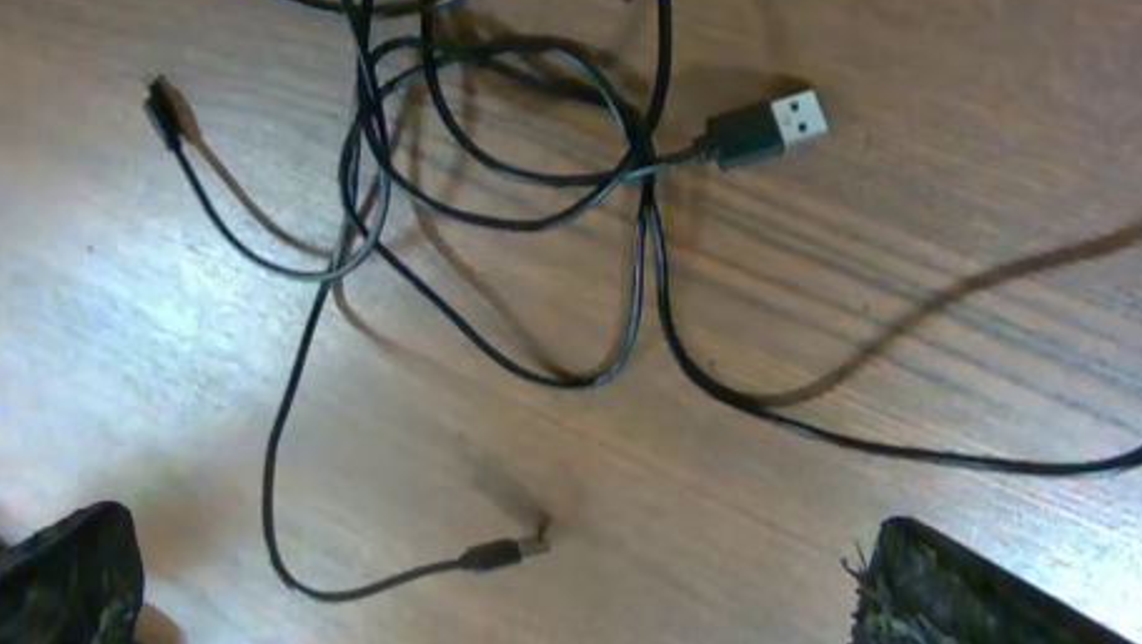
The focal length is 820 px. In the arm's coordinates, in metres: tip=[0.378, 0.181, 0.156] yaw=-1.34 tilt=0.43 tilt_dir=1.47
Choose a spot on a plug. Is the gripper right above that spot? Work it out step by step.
Plug: pixel (755, 131)
Where the gripper would land: (739, 226)
Error right in the image ≈ 0.003 m
Error up in the image ≈ 0.029 m
Image right, in the arm's axes = (cos(yaw), sin(yaw)) = (cos(-1.34), sin(-1.34)) = (0.229, -0.973)
Image up, in the arm's axes = (-sin(yaw), cos(yaw)) = (0.973, 0.229)
Move = error right · image right + error up · image up = 0.003 · (0.229, -0.973) + 0.029 · (0.973, 0.229) = (0.029, 0.004) m
New position = tip + move = (0.378, 0.181) + (0.029, 0.004) = (0.407, 0.185) m
Distance to move = √(0.029² + 0.004²) = 0.029 m
Lined up (within 0.02 m)? 0.029 ≥ 0.02, so no
